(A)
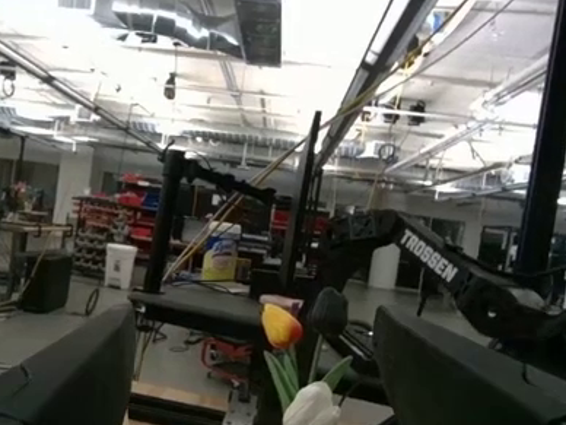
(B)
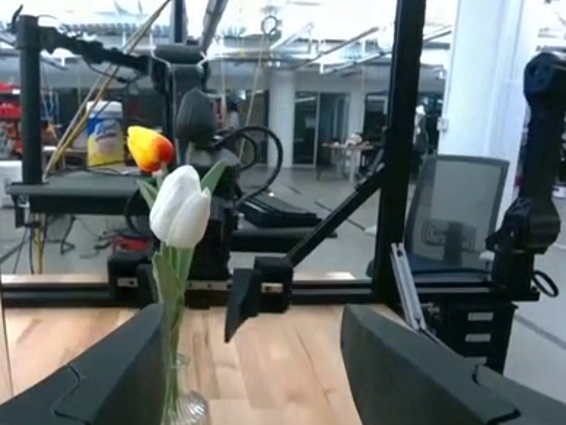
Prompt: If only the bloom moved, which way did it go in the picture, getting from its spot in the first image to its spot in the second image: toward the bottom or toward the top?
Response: Toward the top.

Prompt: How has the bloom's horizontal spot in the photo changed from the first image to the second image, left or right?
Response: Left.

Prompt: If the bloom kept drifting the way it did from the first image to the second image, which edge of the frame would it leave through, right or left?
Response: Left.

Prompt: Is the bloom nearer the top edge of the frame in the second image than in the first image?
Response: Yes.

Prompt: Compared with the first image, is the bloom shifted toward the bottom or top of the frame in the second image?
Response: Top.

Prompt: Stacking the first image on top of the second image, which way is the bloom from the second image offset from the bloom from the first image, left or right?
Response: Left.

